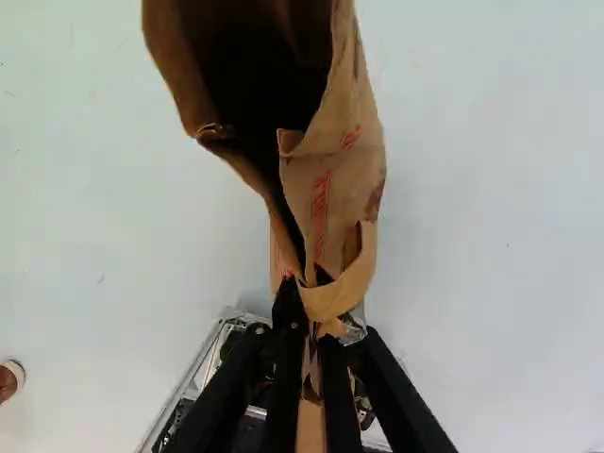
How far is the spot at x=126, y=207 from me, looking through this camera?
I'd estimate 61.0 cm.
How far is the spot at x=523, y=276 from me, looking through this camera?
I'd estimate 65.0 cm.
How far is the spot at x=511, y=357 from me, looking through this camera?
I'd estimate 72.8 cm.
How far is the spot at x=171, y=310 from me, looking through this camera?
I'd estimate 70.0 cm.
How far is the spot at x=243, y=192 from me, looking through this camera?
I'd estimate 59.4 cm.
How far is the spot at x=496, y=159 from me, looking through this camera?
I'd estimate 56.5 cm.
